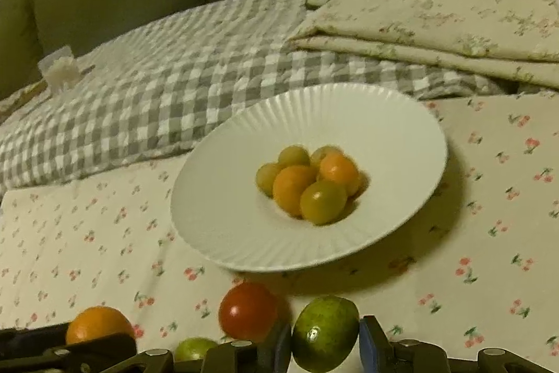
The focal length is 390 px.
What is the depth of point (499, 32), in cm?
34.0
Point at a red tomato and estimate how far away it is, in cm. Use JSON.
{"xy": [249, 306], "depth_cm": 22.2}
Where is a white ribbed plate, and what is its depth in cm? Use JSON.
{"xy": [220, 212], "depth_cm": 29.2}
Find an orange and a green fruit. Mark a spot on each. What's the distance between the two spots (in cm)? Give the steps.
Orange: pixel (289, 184), depth ≈ 27.4 cm
Green fruit: pixel (324, 332), depth ≈ 13.5 cm
Difference in the image plane ≈ 7.5 cm
Depth difference = 27.4 - 13.5 = 13.9 cm
Total distance = √(difference in the image plane² + depth difference²) = √(7.5² + 13.9²) = 15.8 cm
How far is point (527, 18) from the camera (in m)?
0.340
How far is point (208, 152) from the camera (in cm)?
32.7
